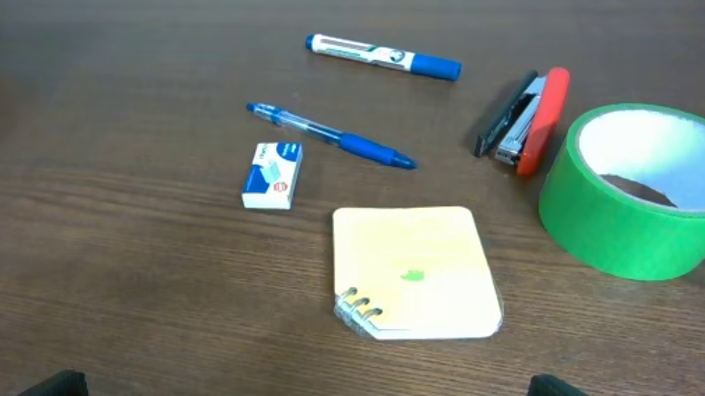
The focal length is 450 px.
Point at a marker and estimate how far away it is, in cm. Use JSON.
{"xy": [383, 57], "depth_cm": 38.5}
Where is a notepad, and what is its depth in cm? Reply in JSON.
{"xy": [416, 273], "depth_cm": 23.9}
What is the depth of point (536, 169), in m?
0.299
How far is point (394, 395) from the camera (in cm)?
21.2
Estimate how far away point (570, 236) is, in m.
0.251
